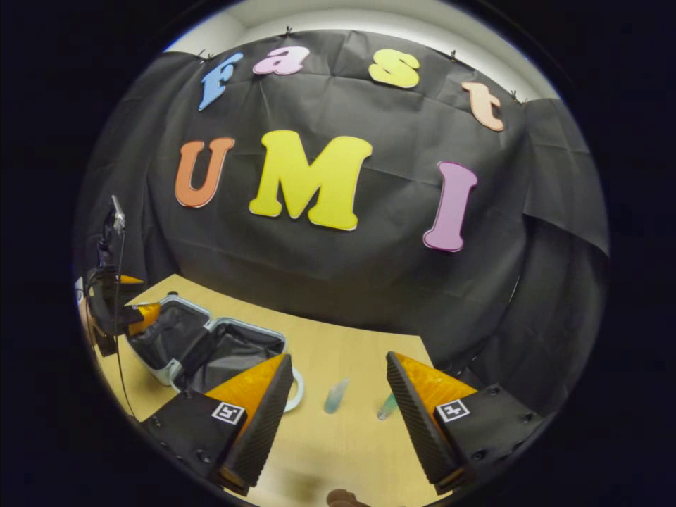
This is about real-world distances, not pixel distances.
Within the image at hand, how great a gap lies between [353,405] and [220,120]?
116.9 cm

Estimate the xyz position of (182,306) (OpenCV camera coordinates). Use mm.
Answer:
(-519, 197, 582)

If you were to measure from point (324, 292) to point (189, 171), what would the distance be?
31.12 inches

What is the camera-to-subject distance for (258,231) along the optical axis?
712 millimetres

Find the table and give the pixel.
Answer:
[339, 451]

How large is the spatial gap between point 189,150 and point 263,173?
44.1 centimetres

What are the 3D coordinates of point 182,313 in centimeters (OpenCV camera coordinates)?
(-50.9, 21.7, 56.5)

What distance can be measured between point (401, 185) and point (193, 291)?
2.972 feet

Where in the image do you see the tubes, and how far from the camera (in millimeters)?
[336, 396], 352 millimeters

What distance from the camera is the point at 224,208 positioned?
72.8 cm

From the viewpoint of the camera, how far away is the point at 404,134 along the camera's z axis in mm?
589

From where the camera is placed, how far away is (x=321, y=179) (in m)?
0.639

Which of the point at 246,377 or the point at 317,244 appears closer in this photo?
the point at 246,377

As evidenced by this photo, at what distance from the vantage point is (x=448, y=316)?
73.2cm

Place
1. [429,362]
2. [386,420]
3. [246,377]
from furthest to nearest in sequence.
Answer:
[429,362] > [386,420] > [246,377]

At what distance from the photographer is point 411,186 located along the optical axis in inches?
23.99

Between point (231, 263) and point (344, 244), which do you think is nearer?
point (344, 244)

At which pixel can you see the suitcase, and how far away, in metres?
(227,325), 0.561 metres

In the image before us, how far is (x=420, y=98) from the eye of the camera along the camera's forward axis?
549 millimetres

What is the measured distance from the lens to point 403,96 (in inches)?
21.82
